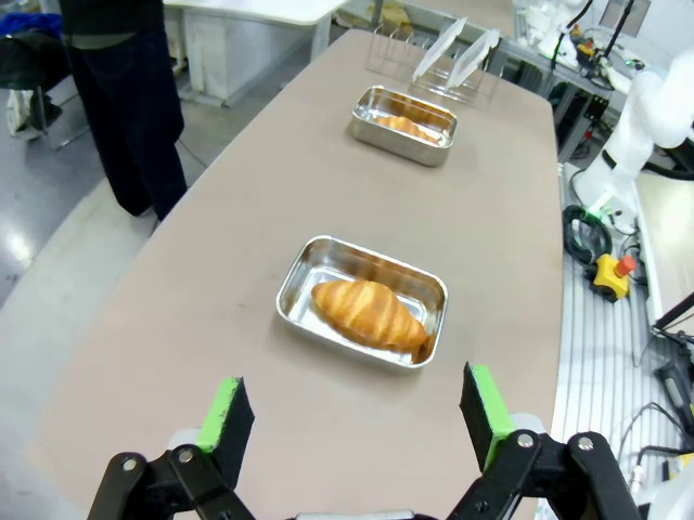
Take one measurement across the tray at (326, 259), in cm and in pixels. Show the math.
True size ≈ 19.3 cm
Edges: (288, 274), (441, 331)
Apparent size = √((441 − 288)² + (331 − 274)²) = 163 px
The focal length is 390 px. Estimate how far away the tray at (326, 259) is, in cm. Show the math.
Depth = focal length × true size ÷ apparent size = 390 × 19.3 ÷ 163 = 46.2 cm
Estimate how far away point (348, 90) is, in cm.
77.7
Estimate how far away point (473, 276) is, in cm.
55.4
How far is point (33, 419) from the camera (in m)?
1.056
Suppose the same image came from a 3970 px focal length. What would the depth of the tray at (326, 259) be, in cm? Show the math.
Depth = focal length × true size ÷ apparent size = 3970 × 19.3 ÷ 163 = 470.1 cm
